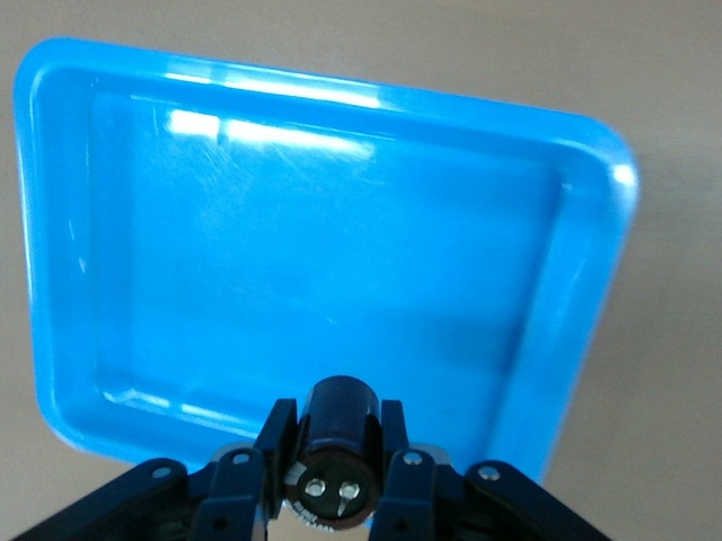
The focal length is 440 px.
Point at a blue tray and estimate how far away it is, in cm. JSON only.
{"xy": [249, 233], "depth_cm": 26.9}
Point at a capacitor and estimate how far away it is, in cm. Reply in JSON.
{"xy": [334, 473], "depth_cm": 12.6}
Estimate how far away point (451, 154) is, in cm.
23.9
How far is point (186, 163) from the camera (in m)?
0.263
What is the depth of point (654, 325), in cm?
24.9
